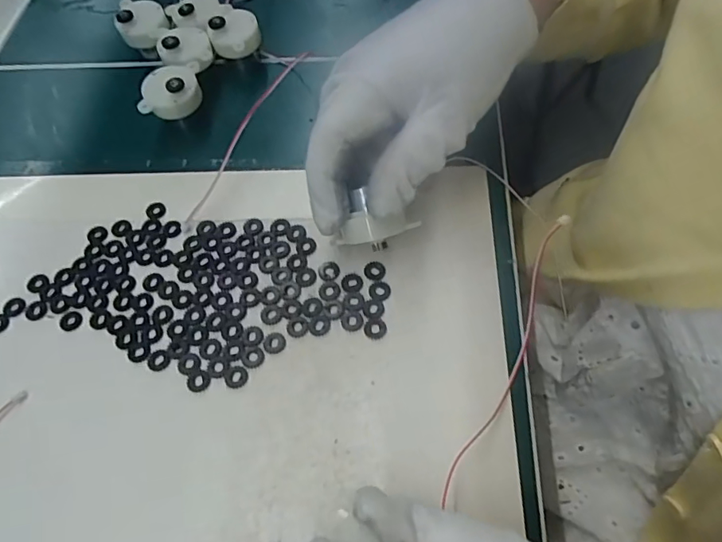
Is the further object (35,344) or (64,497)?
(35,344)

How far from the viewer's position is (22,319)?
0.26 m

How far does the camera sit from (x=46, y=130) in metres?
0.33

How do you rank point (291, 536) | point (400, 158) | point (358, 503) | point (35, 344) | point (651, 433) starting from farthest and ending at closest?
point (651, 433) → point (35, 344) → point (400, 158) → point (291, 536) → point (358, 503)

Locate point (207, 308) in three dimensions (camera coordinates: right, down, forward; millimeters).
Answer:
(-77, 19, 259)

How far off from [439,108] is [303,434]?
6.18 inches

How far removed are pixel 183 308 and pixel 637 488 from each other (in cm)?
28.0

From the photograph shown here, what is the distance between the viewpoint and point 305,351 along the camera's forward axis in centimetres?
24.4

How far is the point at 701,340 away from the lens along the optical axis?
0.20m

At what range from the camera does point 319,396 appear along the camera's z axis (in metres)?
0.23

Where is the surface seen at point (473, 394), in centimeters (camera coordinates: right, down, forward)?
(5.1, 5.6, 22.9)

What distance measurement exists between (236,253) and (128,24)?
0.598 feet

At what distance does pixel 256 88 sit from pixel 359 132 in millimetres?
145

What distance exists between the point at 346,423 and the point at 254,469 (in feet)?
0.14

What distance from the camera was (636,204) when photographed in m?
0.22

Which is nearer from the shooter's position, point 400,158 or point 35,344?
point 400,158

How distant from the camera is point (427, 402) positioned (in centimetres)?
22.9

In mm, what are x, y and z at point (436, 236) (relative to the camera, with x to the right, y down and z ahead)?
(40, -18, 267)

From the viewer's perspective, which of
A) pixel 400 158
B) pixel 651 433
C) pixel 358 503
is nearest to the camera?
pixel 358 503

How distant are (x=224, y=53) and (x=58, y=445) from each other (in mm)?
242

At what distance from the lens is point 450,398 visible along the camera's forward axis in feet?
0.75

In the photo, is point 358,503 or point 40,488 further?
point 40,488

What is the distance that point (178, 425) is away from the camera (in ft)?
0.76
